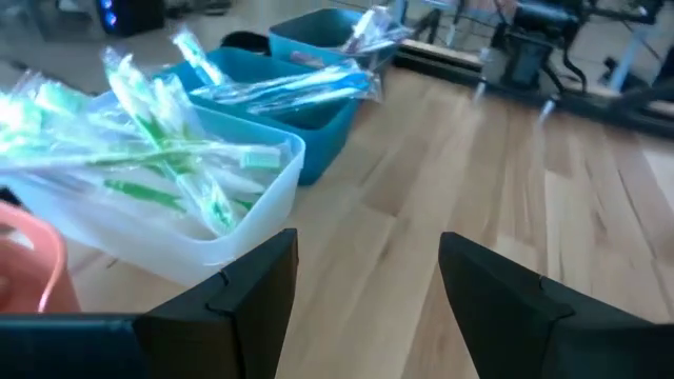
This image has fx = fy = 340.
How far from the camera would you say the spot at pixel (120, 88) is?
roughly 25.8 centimetres
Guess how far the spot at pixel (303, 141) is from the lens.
roughly 28.1 centimetres
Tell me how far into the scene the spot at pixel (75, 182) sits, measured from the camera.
roughly 22.4 centimetres
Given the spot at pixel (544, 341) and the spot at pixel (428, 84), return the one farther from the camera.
the spot at pixel (428, 84)
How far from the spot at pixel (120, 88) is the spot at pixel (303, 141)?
roughly 14.4 centimetres
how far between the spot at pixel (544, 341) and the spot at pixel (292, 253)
roughly 6.0 centimetres
